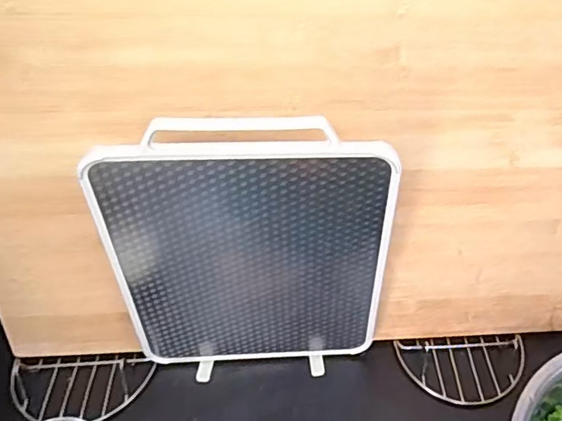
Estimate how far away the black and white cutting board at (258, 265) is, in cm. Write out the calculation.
Opposite edges: (76, 174), (401, 174)
Physical span ≈ 35.3 cm
Span in pixels = 401 - 76 = 325 px
Focal length ≈ 510 px
Depth = focal length × physical span / span in pixels = 510 × 35.3 / 325 = 55.4 cm
